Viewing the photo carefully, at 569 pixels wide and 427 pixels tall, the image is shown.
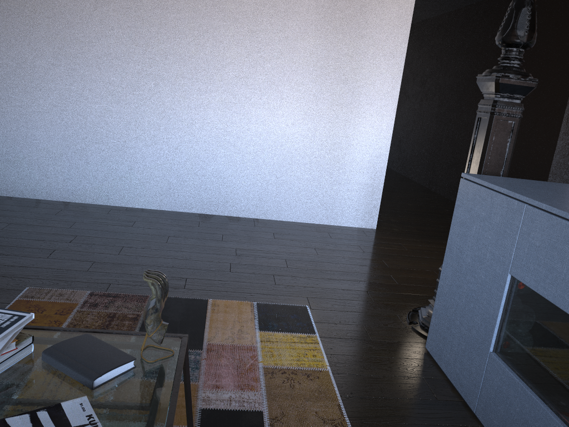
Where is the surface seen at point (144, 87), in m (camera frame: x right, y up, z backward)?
(-1.10, 1.02, -3.88)

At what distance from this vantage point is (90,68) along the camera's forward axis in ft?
12.5

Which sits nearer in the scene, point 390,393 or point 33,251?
point 390,393

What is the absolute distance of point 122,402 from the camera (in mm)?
1047

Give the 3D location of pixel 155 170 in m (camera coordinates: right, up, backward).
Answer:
(-1.06, 0.38, -4.06)

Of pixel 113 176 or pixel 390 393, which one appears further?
pixel 113 176

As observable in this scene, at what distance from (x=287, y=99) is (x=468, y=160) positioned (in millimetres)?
1961

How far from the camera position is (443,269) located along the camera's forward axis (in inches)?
86.1

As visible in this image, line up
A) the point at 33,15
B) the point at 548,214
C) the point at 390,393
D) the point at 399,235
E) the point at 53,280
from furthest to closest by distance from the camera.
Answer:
the point at 399,235 > the point at 33,15 > the point at 53,280 > the point at 390,393 > the point at 548,214

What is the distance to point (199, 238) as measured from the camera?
3514 mm

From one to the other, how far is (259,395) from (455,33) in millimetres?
6161

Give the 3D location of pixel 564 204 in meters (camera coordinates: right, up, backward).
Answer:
(0.89, 0.04, -1.57)

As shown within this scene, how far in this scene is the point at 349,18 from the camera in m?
3.91

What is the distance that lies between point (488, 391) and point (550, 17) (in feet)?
13.7

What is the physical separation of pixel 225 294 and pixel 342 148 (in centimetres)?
200

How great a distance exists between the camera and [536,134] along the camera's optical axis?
4665 mm

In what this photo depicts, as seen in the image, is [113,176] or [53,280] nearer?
[53,280]

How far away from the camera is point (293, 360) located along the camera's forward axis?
2.05 m

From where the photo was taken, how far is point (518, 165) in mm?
4913

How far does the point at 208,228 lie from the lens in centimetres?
379

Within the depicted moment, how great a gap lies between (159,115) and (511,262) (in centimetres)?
303

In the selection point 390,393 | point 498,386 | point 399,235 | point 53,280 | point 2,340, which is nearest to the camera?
point 2,340

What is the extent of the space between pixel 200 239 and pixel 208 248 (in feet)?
0.64
